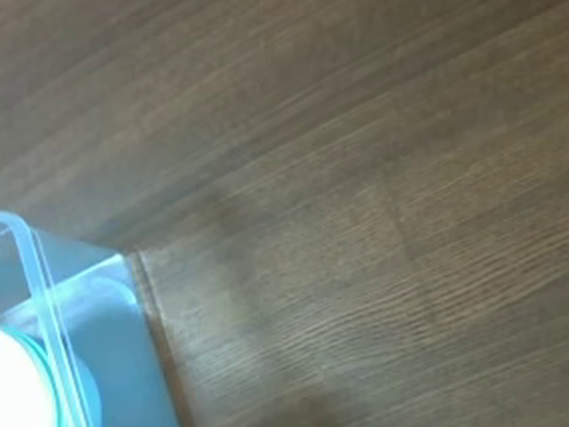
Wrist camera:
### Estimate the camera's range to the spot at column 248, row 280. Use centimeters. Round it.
41

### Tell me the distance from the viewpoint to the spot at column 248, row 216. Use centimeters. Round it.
42

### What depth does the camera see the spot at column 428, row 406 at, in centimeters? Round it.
35

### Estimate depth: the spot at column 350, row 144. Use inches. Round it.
15

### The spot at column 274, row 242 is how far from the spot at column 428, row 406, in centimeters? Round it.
14

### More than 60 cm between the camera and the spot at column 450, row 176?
Nope.

